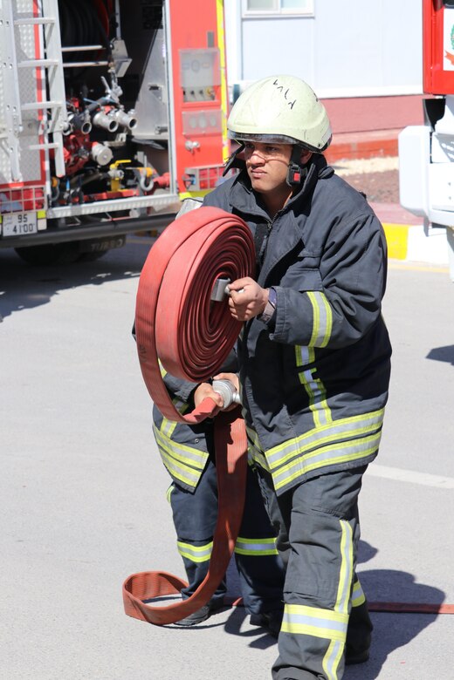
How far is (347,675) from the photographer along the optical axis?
22.6 feet

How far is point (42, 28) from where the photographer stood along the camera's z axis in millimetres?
18007

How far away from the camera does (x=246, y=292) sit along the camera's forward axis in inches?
232

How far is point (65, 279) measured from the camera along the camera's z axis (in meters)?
20.2

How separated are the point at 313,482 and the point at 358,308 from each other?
0.51 m

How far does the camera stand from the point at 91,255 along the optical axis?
70.4 feet

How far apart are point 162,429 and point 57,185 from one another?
11409mm

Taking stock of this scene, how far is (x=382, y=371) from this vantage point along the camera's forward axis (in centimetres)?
644

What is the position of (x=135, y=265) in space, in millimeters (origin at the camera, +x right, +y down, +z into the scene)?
(-838, -685, 21419)

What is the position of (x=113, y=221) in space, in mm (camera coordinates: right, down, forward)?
(-962, -999, 19705)

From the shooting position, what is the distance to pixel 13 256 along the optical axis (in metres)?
22.7

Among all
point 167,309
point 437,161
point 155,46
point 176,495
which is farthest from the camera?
point 155,46

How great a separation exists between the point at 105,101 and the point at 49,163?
2044 mm

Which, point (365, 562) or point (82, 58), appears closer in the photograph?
point (365, 562)

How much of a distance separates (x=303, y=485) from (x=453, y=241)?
7696 millimetres

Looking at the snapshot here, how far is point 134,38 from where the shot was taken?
21.1m

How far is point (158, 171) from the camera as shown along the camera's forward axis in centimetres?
2167

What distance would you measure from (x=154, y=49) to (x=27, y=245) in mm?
3201

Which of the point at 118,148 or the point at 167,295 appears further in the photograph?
the point at 118,148

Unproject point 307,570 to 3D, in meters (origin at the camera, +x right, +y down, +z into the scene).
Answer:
(0.21, 0.61, 6.16)

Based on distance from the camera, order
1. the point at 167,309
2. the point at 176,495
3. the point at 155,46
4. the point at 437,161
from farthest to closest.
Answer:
the point at 155,46 > the point at 437,161 > the point at 176,495 > the point at 167,309

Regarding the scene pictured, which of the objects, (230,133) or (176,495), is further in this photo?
(176,495)

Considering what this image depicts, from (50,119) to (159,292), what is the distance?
1239cm
